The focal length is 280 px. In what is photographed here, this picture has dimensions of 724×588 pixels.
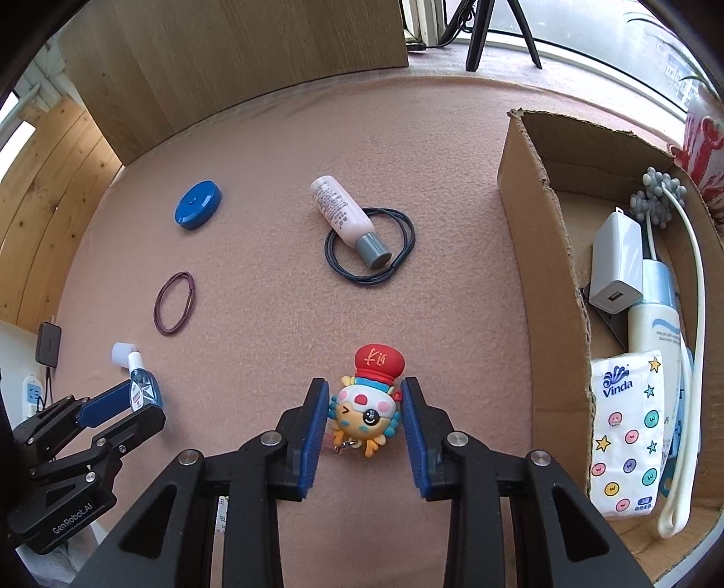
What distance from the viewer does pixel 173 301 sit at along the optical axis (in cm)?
18.8

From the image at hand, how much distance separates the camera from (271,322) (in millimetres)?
163

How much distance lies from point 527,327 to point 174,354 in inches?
9.23

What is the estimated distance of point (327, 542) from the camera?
0.116 metres

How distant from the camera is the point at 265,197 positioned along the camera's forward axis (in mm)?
199

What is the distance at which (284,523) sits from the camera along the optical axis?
0.123 metres

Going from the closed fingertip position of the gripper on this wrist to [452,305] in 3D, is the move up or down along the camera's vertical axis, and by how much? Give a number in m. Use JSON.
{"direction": "up", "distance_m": 0.041}

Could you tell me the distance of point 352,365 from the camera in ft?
0.480

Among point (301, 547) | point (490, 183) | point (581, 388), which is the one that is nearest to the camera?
point (581, 388)

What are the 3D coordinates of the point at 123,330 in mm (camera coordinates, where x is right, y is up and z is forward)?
(-229, -16, 194)

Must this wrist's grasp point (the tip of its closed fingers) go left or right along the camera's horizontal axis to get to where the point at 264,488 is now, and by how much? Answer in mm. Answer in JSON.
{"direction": "left", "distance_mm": 26}

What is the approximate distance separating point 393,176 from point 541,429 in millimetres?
181

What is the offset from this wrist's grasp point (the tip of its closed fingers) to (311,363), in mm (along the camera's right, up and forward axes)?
(-30, 9, 21)

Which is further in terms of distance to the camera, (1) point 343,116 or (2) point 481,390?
(1) point 343,116

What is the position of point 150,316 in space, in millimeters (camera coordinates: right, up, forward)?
(-183, -2, 190)

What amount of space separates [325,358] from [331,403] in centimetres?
3.8

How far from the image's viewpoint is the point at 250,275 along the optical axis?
0.583 feet

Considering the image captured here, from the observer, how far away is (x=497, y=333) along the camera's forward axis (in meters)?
0.136

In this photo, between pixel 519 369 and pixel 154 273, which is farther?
pixel 154 273

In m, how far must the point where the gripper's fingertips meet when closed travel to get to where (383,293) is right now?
0.056

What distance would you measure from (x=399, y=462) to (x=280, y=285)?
0.409 feet

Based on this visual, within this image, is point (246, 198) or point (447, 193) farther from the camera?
point (246, 198)

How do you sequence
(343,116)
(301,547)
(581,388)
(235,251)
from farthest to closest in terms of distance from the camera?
(343,116) > (235,251) > (301,547) > (581,388)

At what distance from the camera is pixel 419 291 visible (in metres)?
0.152

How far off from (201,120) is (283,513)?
1.637ft

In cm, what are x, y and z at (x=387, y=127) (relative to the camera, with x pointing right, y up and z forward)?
(2.1, 16.1, 20.1)

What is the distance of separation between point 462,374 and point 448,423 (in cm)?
5.2
